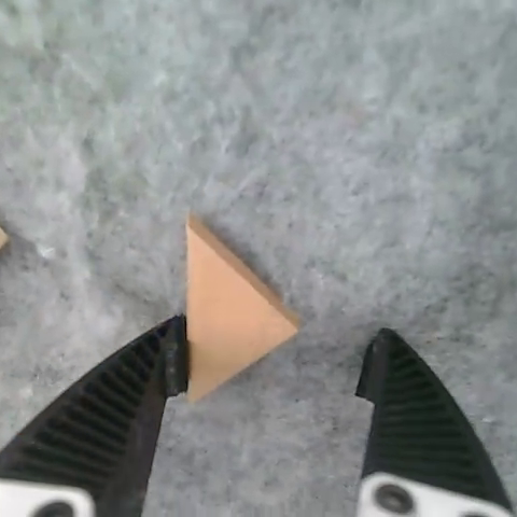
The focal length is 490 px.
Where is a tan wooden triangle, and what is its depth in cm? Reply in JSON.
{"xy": [232, 312], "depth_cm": 10.8}
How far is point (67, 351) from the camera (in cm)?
12.3
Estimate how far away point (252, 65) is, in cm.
9.2
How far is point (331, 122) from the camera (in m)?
0.097
